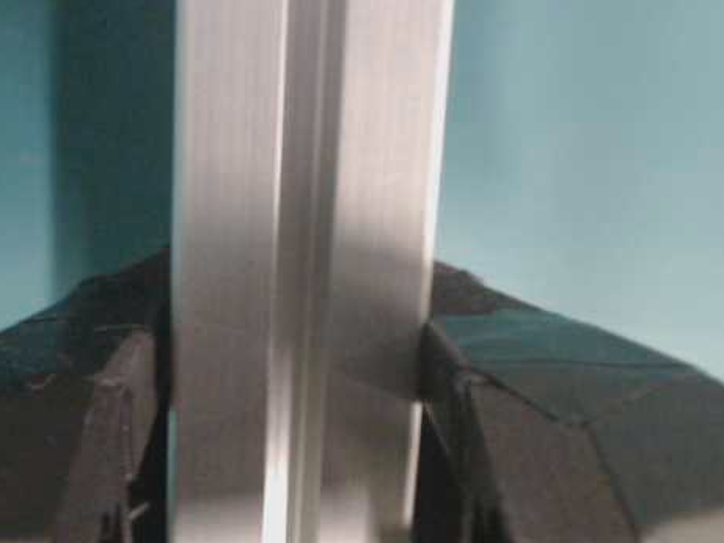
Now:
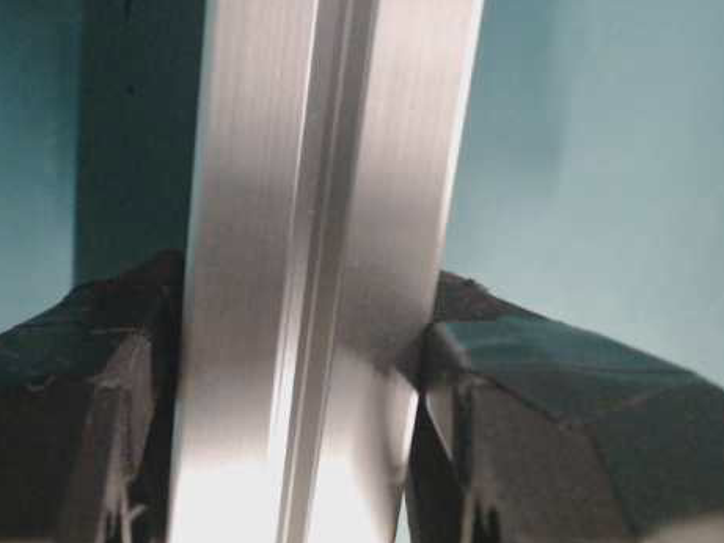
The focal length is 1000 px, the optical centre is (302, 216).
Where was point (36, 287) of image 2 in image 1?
out of view
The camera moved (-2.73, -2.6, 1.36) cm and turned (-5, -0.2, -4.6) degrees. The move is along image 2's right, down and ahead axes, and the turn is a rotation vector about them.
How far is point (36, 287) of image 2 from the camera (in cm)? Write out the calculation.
Match in image 1: out of view, so can't triangulate
Depth by eye: about 19.2 cm
